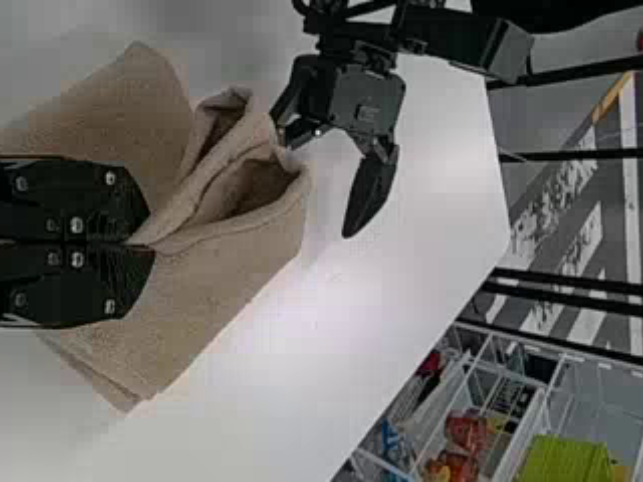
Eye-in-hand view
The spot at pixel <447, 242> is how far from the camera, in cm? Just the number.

64.7

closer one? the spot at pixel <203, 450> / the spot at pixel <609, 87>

spot at pixel <203, 450>

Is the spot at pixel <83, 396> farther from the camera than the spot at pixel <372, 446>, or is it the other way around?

spot at pixel <372, 446>

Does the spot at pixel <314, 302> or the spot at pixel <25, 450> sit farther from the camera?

spot at pixel <314, 302>

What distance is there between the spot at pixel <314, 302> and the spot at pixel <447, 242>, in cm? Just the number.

27.0

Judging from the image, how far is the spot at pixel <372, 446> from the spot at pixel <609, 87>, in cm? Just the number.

407.9

